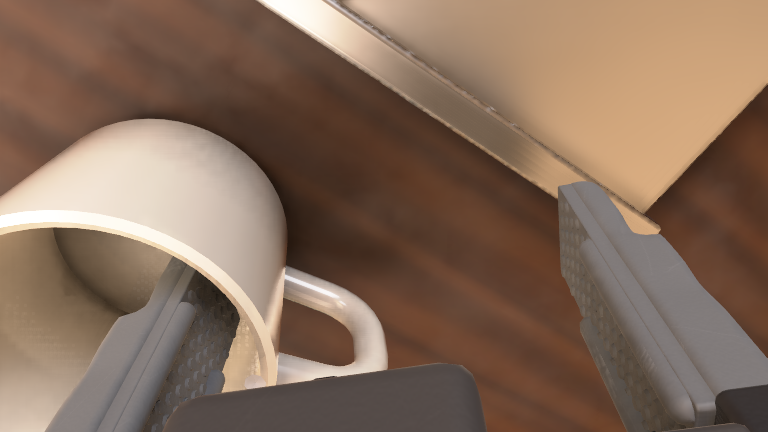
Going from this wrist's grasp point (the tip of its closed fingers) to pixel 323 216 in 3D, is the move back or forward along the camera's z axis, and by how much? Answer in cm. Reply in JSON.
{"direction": "forward", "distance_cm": 4.9}

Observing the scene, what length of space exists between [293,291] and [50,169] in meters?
0.083

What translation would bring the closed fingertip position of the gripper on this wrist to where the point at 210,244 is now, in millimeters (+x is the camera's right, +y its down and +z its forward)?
(-41, -5, -28)

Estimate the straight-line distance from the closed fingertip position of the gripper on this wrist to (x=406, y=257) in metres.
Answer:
0.060

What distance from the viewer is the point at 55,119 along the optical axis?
185 mm

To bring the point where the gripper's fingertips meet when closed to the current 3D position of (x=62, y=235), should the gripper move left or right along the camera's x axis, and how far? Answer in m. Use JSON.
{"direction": "left", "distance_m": 0.113}

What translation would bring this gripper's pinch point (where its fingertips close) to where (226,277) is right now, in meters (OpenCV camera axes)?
(-0.037, 0.003, -0.031)

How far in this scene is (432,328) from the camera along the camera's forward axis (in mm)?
234

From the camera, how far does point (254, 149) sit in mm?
194

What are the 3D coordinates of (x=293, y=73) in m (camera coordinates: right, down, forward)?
(-0.030, -0.047, 0.183)

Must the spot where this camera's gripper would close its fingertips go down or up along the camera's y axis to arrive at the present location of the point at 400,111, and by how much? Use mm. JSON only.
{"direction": "up", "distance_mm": 47}

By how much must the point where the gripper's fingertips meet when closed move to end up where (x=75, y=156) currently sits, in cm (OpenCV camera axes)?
(-8.4, -2.7, -0.8)

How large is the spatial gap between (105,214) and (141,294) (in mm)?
100

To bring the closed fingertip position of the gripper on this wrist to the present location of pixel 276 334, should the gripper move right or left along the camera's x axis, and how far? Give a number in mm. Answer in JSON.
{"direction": "left", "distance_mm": 29}

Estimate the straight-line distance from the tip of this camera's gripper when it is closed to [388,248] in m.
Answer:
0.057

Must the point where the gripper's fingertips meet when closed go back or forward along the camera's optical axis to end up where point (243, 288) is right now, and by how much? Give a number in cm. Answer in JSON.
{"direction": "back", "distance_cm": 2.8}

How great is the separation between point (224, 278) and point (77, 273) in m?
0.106

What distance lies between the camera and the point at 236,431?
52mm

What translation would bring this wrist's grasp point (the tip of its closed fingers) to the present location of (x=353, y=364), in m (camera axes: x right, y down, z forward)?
(-0.010, 0.033, 0.008)

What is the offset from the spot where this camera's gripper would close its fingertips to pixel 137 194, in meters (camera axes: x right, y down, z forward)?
(-0.059, -0.016, -0.028)
